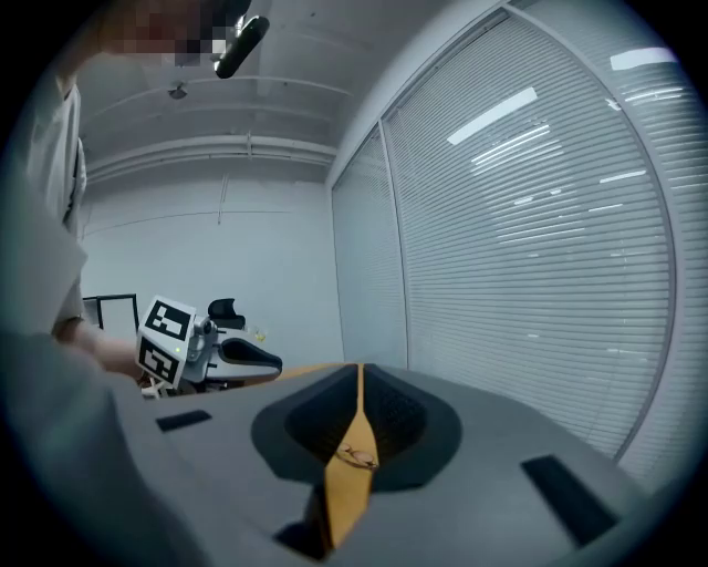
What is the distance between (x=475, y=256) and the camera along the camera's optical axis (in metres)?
0.572

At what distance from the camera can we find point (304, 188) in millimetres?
2004

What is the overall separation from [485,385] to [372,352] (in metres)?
0.901

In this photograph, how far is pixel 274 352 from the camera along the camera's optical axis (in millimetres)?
1723

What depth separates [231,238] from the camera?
163.2 cm

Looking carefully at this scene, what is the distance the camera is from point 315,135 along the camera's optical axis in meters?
1.925

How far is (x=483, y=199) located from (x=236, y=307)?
222.2 centimetres

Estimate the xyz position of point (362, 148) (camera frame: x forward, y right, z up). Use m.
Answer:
(1.231, 0.037, 1.147)

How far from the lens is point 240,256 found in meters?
1.661

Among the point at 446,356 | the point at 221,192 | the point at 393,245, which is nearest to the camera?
the point at 446,356

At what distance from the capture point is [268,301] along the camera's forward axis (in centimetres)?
173.9

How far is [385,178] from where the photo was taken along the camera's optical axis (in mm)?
1014

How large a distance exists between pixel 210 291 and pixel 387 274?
189.8 centimetres

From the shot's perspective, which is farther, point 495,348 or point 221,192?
point 221,192

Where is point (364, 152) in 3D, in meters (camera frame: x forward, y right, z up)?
(1.212, 0.055, 1.091)

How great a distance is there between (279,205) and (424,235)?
1841mm

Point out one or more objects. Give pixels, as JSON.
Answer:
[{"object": "glasses", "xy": [357, 456]}]

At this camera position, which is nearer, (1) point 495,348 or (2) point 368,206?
(1) point 495,348
